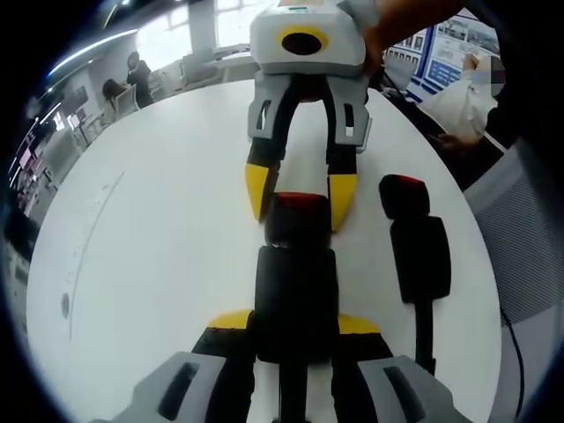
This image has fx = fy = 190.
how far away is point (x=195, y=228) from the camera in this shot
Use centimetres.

16.0 cm

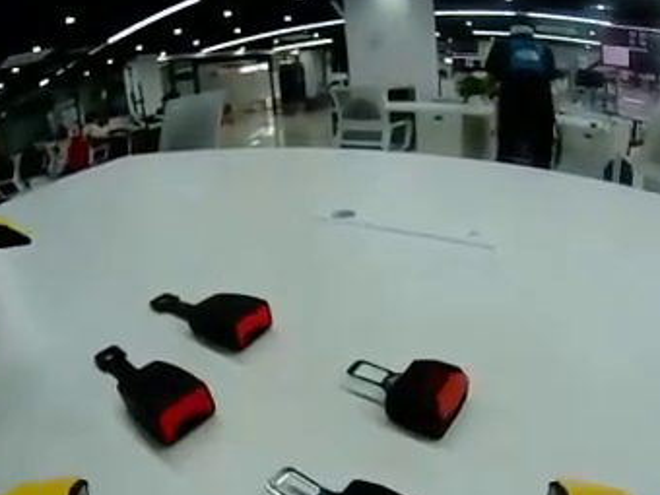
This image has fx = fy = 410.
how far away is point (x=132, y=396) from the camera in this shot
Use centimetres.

25.9 cm

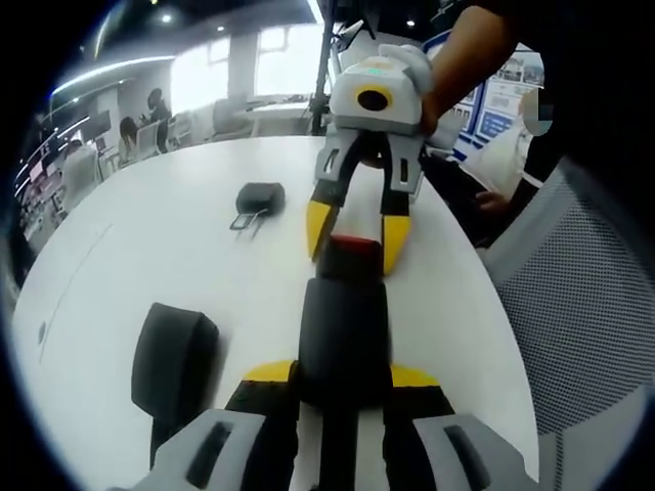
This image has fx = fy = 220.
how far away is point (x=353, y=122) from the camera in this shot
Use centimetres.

16.6 cm

